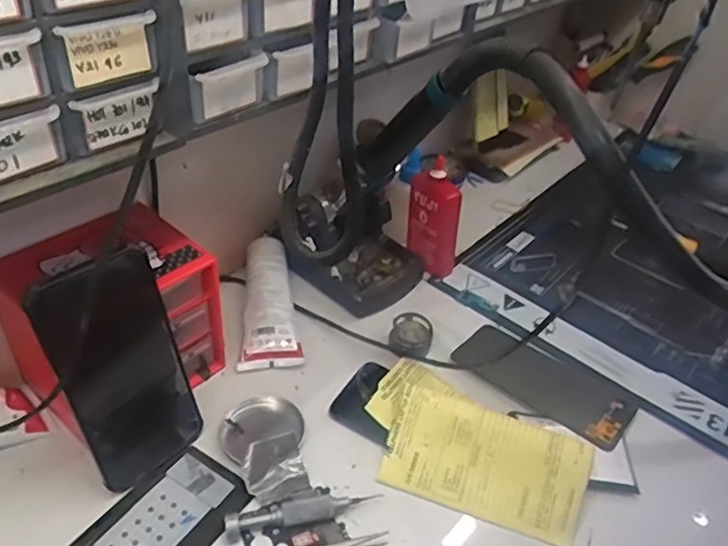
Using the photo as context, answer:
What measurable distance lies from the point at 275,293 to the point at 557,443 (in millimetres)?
275

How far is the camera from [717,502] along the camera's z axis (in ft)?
1.515

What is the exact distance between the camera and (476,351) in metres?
0.567

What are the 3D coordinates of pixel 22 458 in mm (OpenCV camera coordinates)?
(-246, 133, 456)

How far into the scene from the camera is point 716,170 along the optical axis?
0.889 m

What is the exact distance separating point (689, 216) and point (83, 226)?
0.692m

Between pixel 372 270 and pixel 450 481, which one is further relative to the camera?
pixel 372 270

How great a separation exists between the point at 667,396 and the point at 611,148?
0.296 metres

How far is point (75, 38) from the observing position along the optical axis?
29.2 cm

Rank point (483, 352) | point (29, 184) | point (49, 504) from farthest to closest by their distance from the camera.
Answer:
point (483, 352), point (49, 504), point (29, 184)

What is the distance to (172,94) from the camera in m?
0.342

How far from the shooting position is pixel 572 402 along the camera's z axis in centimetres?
52.2

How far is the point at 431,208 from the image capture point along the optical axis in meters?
0.618

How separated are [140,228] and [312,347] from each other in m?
0.177

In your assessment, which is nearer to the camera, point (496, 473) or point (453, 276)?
point (496, 473)

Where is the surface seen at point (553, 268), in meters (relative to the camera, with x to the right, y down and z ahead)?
(0.209, -0.005, 0.676)

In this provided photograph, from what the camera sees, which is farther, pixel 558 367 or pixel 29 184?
pixel 558 367

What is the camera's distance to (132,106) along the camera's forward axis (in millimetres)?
332

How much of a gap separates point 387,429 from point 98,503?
0.210m

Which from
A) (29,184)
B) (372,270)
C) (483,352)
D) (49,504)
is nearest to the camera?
(29,184)

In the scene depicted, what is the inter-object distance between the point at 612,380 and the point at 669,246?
9.15 inches

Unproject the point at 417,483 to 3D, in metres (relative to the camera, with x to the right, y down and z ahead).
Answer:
(0.040, 0.156, 0.458)

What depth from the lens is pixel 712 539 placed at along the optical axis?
0.441 metres
